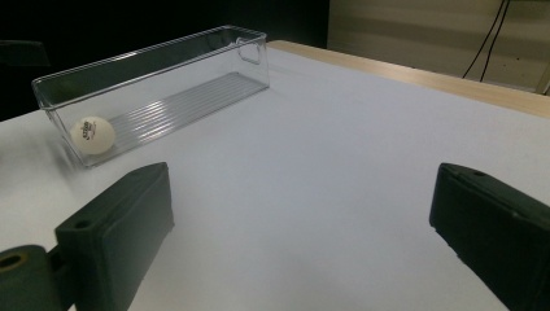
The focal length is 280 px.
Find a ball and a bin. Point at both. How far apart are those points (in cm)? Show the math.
Ball: at (91, 134), depth ~ 27.9 cm
Bin: at (156, 84), depth ~ 29.4 cm
Gap in the image plane ~ 7.9 cm
Depth gap = 29.4 - 27.9 = 1.5 cm
Distance = sqrt(gap in the image plane**2 + depth gap**2) = sqrt(7.9**2 + 1.5**2) = 8.0 cm
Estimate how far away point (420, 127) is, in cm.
28.9
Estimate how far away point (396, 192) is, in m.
0.224
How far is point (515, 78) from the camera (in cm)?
116.6
